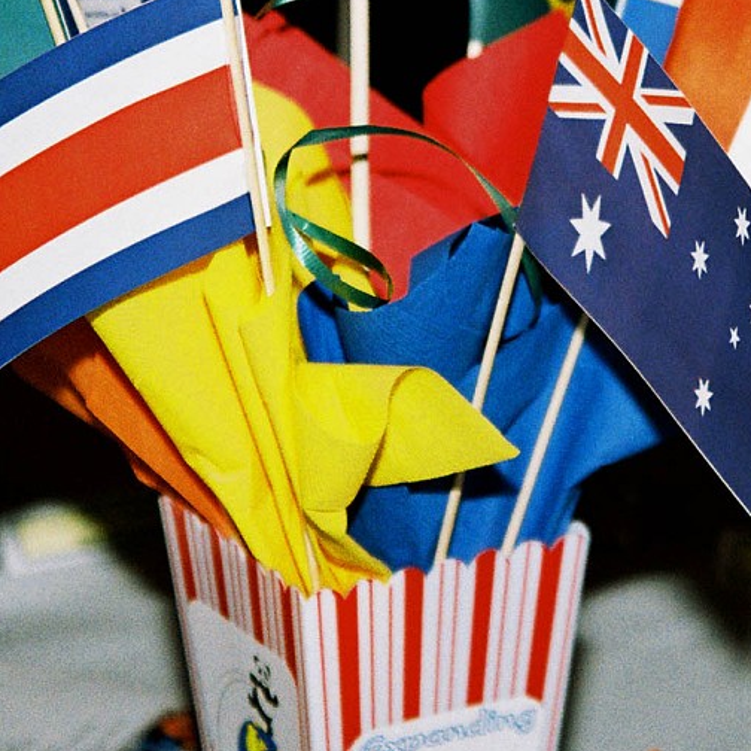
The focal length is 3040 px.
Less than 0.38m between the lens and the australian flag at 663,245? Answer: No
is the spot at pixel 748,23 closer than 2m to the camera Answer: Yes
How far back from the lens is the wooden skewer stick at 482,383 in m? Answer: ~0.799m
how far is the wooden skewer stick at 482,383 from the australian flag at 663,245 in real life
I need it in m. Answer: ~0.061m
